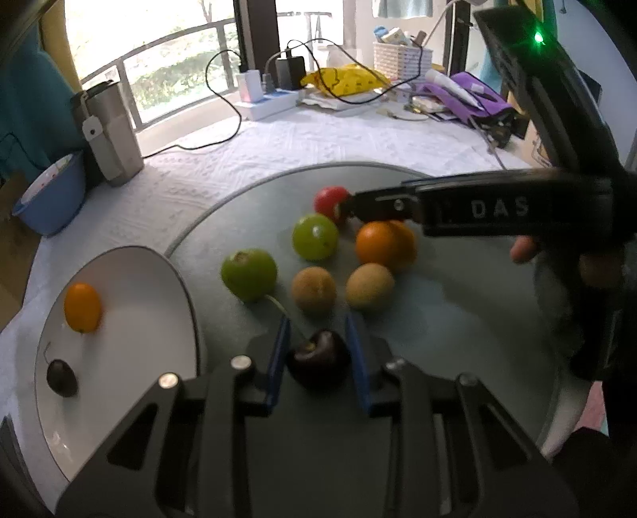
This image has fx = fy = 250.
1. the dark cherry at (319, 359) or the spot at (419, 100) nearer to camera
dark cherry at (319, 359)
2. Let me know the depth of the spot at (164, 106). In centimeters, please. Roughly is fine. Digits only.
121
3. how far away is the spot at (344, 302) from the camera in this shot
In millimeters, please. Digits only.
137
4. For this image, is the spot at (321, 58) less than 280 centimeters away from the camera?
Yes.
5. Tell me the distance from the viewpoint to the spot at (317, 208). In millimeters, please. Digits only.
166
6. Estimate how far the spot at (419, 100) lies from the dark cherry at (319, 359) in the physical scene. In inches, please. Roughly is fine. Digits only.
17
